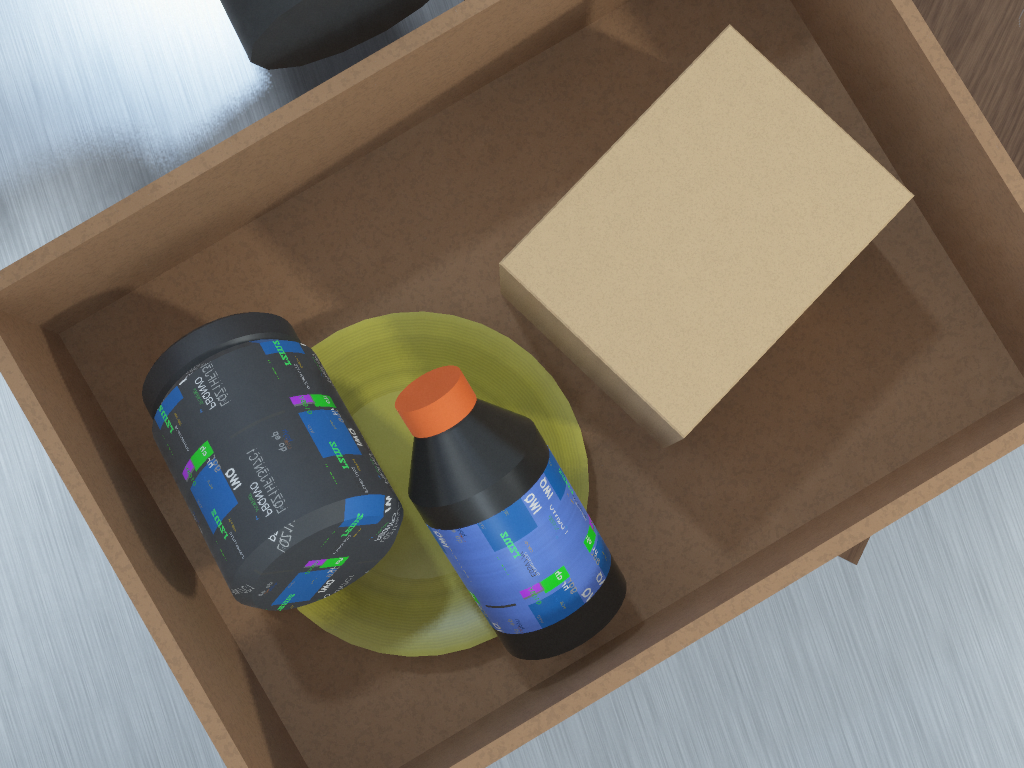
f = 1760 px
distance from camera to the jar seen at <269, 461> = 27.1 inches
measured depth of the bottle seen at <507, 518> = 27.3 inches
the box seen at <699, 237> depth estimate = 27.8 inches
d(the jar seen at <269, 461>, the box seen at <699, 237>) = 7.6 inches
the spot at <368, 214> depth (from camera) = 31.7 inches
